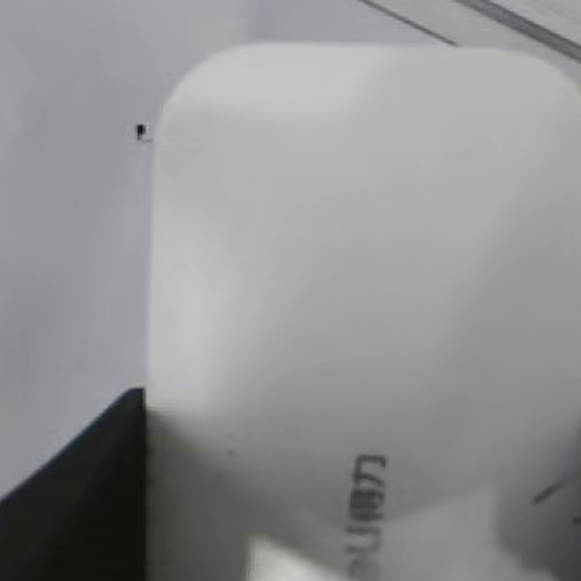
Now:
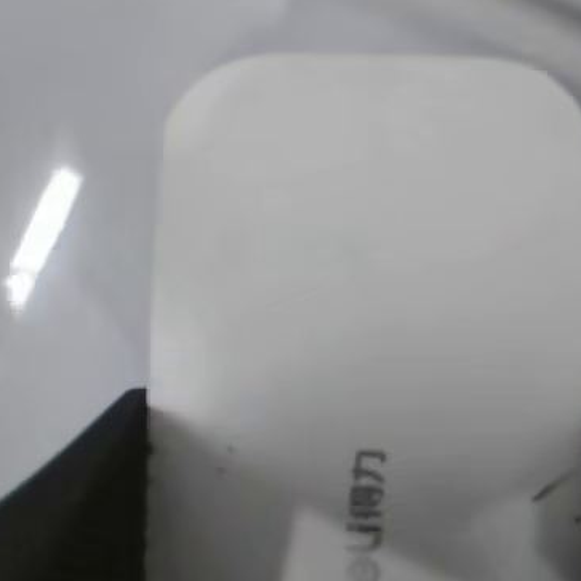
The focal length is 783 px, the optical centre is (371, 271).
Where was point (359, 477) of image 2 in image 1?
moved
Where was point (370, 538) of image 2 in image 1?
moved
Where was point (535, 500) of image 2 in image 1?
moved
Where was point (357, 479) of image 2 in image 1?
moved
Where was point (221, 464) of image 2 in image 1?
moved
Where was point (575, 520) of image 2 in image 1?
moved
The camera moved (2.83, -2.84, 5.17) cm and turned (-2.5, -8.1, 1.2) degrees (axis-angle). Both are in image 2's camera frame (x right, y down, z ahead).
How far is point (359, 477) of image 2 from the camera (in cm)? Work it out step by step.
Same point in image 1: it moved, so can't triangulate
Estimated depth: about 10.6 cm
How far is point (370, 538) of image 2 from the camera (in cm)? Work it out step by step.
Same point in image 1: it moved, so can't triangulate
Estimated depth: about 10.6 cm
